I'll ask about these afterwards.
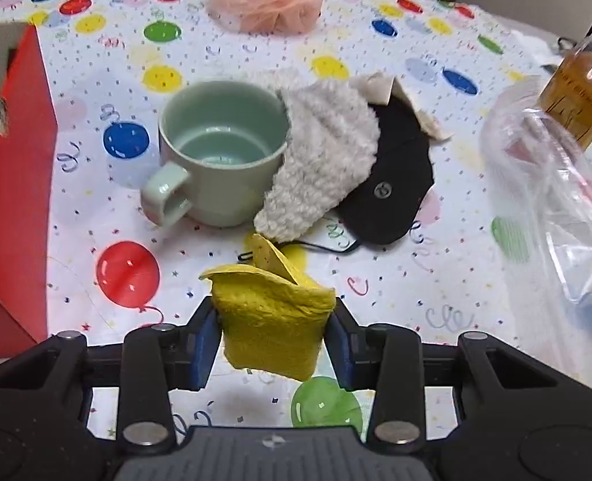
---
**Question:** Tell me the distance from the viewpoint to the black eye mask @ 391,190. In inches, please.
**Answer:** 12.6 inches.

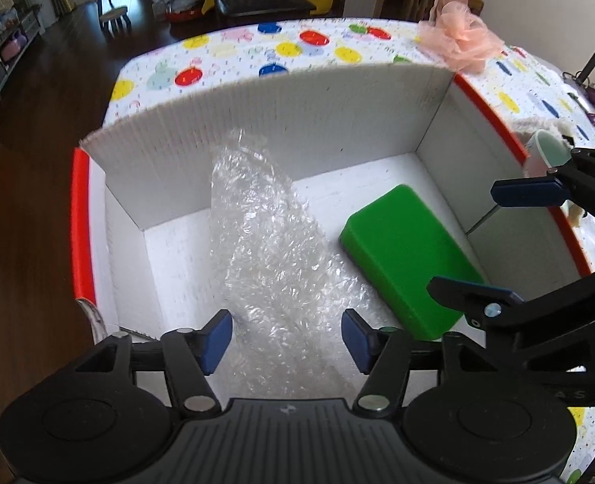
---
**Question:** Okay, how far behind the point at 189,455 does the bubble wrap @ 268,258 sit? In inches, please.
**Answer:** Close to 4.3 inches.

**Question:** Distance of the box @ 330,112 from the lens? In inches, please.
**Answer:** Estimated at 7.7 inches.

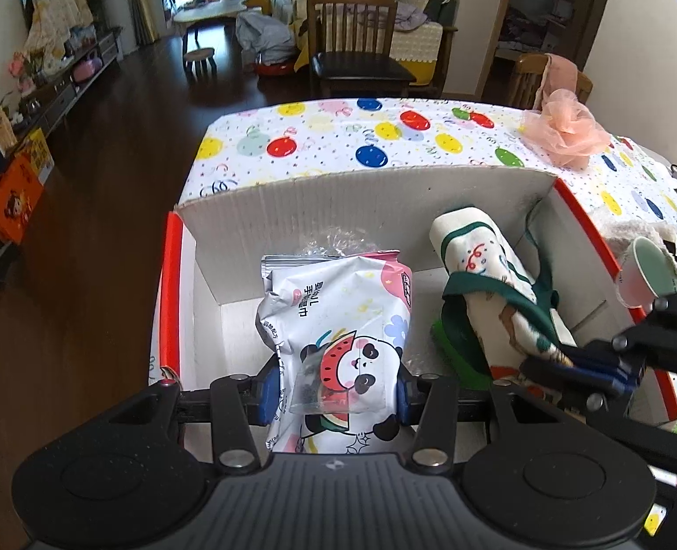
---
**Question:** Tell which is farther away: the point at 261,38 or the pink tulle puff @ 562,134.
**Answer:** Probably the point at 261,38.

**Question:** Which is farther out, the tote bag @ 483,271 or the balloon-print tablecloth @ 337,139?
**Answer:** The balloon-print tablecloth is the farther one.

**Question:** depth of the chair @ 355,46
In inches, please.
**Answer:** It's 55.6 inches away.

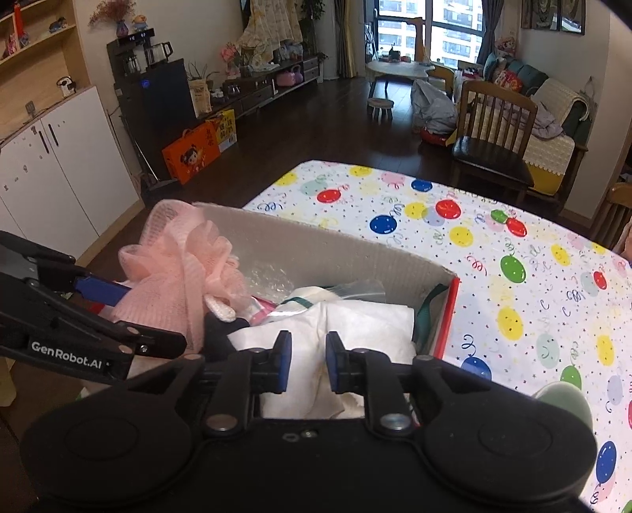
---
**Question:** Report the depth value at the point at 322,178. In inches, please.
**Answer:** 20.1 inches, roughly.

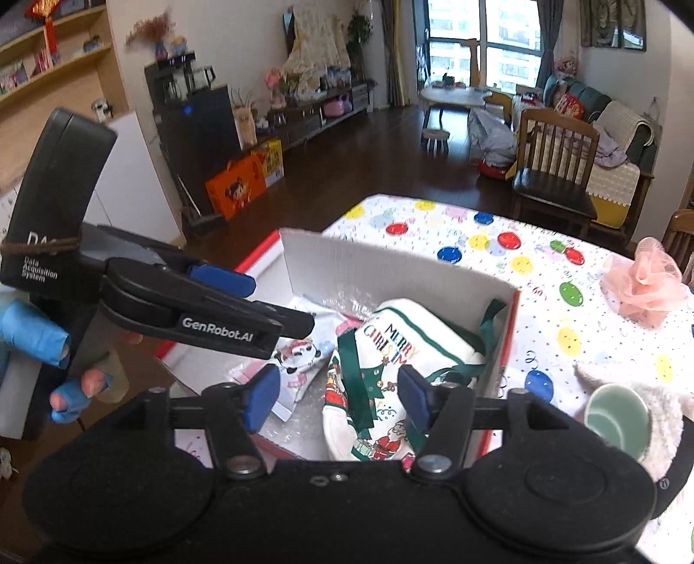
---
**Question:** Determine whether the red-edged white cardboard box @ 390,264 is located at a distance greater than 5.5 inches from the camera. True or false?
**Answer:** True.

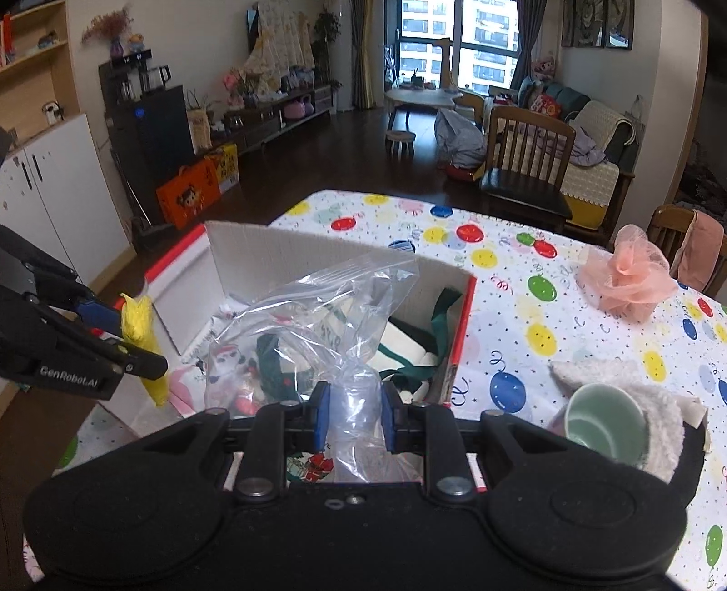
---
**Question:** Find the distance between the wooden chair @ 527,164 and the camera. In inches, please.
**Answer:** Somewhere near 58.5 inches.

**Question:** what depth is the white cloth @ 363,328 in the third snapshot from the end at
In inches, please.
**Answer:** About 8.4 inches.

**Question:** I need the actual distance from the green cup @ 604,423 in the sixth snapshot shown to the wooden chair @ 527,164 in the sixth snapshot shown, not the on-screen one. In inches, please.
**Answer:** About 65.8 inches, straight-line.

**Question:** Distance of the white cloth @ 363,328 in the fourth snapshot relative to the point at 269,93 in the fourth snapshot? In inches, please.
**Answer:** It comes to 129.4 inches.

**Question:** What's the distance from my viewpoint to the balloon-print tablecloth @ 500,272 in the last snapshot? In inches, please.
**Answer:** That's 16.9 inches.

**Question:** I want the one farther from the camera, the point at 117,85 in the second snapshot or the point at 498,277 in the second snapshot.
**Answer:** I'd go with the point at 117,85 in the second snapshot.

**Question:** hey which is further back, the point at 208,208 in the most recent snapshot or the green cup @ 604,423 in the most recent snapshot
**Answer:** The point at 208,208 in the most recent snapshot is further away.

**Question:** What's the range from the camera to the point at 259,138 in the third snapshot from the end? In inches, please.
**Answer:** Roughly 94.5 inches from the viewpoint.

